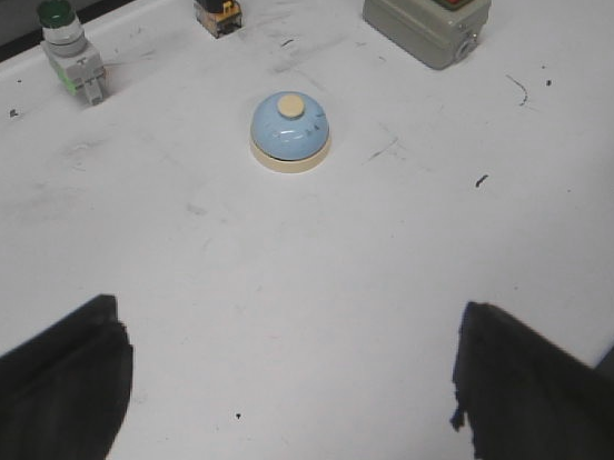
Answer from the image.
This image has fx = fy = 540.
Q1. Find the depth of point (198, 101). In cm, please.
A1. 44.8

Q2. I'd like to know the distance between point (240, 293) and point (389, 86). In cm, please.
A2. 22.7

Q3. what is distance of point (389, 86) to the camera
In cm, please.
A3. 46.7

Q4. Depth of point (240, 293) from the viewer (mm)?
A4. 364

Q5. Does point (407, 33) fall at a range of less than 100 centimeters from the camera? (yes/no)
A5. Yes

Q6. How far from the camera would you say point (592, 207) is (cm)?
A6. 41.3

